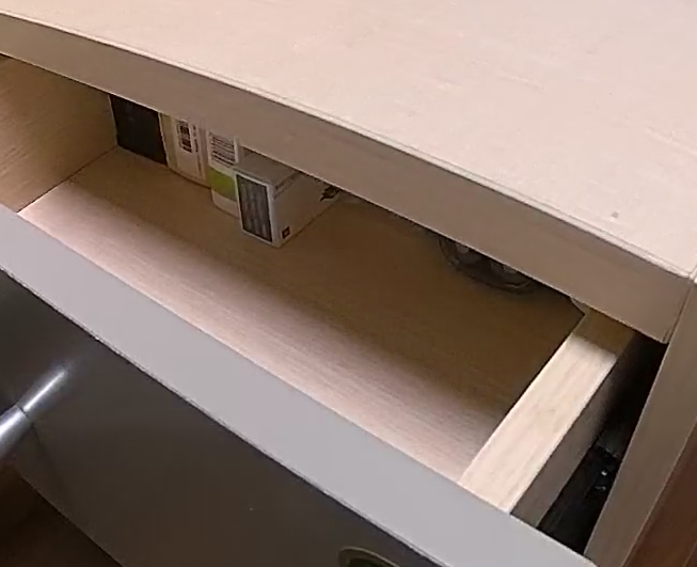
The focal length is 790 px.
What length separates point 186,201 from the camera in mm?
411

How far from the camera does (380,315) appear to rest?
346 mm

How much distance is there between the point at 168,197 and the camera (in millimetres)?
415

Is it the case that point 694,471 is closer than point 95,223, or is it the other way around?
point 95,223

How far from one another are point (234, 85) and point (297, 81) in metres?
0.019

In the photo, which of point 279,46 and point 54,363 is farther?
point 279,46

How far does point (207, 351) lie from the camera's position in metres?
0.146

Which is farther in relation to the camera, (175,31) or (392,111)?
(175,31)

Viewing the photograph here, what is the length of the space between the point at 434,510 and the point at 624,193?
0.114 meters

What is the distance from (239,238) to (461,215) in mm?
194

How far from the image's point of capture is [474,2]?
11.39 inches

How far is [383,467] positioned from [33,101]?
34.6cm

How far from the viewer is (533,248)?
19.9 centimetres

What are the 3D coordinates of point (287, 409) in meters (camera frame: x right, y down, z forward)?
(-0.010, 0.021, 0.135)

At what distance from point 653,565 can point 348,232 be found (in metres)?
0.428

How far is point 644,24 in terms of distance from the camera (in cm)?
28.1

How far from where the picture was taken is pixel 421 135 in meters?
0.217

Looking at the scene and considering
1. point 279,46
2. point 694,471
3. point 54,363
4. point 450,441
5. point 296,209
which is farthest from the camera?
point 694,471

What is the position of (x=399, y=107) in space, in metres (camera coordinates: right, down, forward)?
(0.014, -0.051, 0.230)

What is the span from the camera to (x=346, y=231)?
0.384 metres

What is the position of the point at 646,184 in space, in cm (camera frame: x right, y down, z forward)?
(7.7, -2.8, 20.0)

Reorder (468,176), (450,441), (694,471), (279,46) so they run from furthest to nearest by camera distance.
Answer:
(694,471) > (450,441) > (279,46) > (468,176)

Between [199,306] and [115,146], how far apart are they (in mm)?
154
